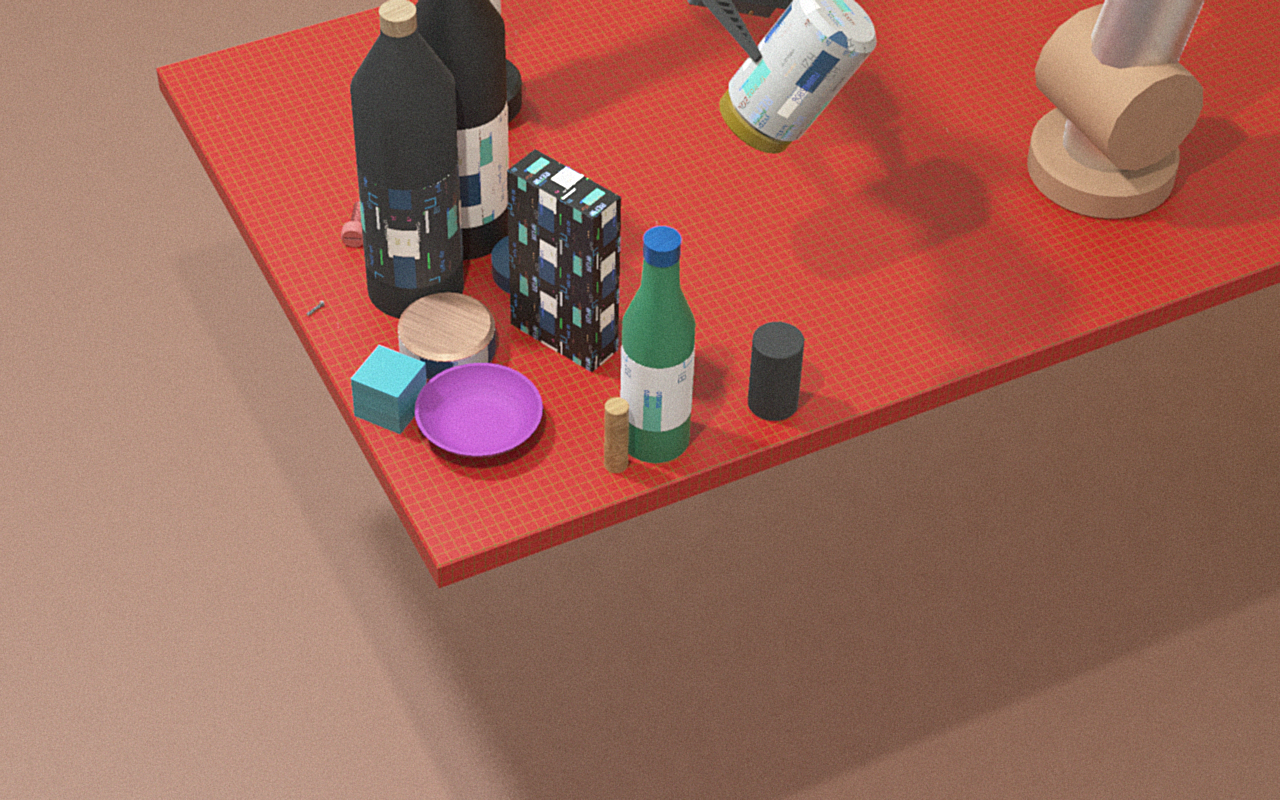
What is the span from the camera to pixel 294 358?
320.0cm

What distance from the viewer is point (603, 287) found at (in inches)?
78.94

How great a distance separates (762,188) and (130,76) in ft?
5.47

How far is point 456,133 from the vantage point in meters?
2.00

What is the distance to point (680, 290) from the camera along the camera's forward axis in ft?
6.18

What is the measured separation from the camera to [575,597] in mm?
2924

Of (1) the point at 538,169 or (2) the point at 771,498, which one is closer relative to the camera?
(1) the point at 538,169

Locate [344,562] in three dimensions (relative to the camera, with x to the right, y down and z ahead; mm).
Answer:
(-372, 205, 2955)

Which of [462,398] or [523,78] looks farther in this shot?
[523,78]

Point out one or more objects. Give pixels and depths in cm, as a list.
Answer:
- can [447,332]: 204.7 cm
- bowl [478,409]: 202.6 cm

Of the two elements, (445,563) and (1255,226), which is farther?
(1255,226)

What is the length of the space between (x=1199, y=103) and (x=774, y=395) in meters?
0.51

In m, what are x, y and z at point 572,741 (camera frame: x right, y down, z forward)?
(-0.080, 0.404, 2.774)

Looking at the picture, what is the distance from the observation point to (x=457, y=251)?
6.831 ft

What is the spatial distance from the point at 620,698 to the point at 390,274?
906 millimetres

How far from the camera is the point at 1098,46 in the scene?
7.041 feet

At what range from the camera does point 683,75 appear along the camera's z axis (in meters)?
2.35

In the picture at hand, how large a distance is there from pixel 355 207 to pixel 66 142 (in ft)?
4.78
